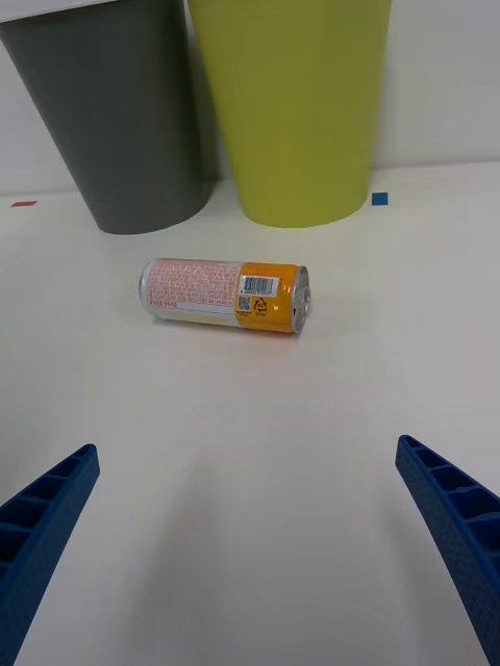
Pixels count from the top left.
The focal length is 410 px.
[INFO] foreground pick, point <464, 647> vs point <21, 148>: point <464, 647>
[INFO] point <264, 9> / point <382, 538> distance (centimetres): 38.8
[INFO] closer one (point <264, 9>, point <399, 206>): point <264, 9>
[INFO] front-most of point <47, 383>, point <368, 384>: point <368, 384>
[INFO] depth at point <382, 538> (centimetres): 20.0
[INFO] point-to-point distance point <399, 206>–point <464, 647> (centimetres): 43.2
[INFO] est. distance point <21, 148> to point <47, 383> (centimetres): 51.2
